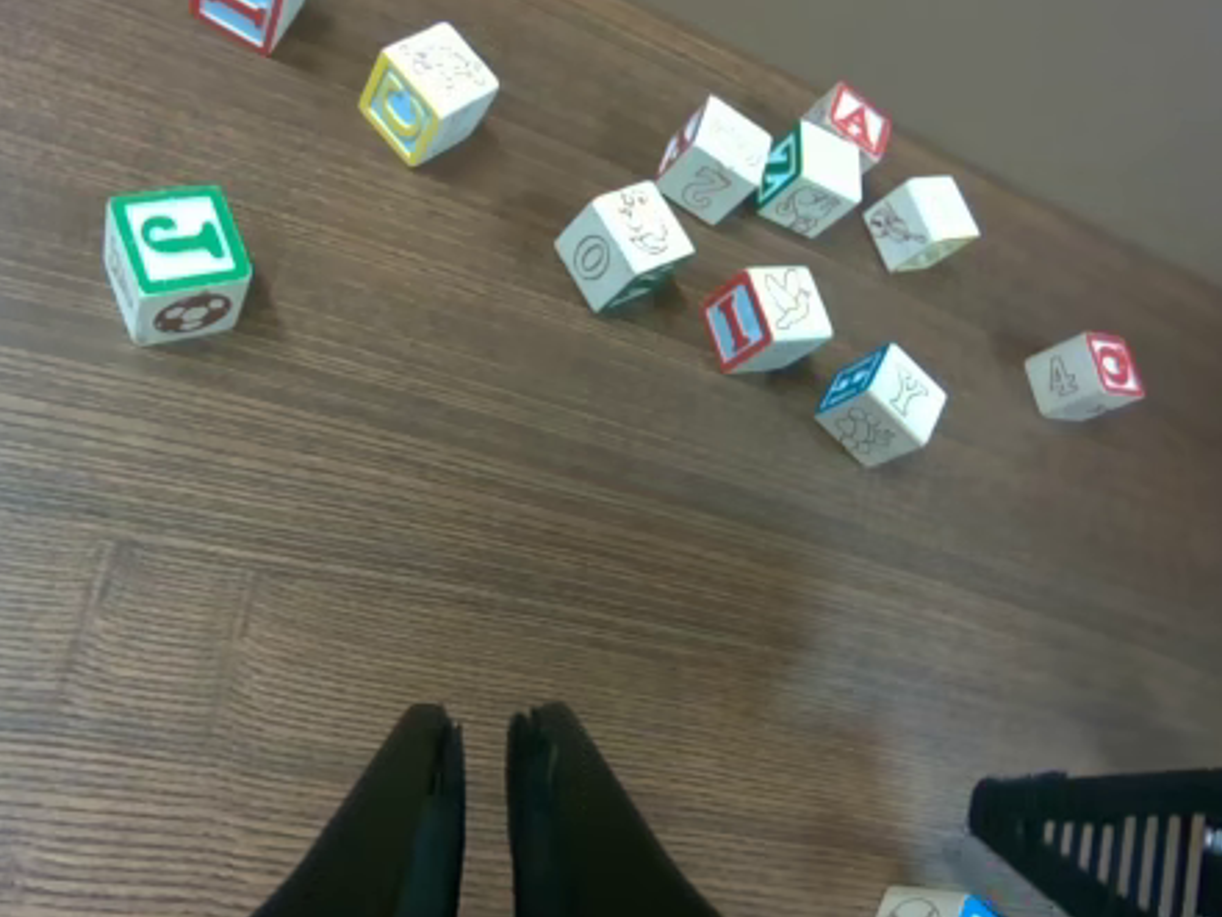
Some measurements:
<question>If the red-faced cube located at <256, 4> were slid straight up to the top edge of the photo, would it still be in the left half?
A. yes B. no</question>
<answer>A.</answer>
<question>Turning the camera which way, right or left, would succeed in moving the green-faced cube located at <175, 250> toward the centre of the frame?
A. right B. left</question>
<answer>B.</answer>
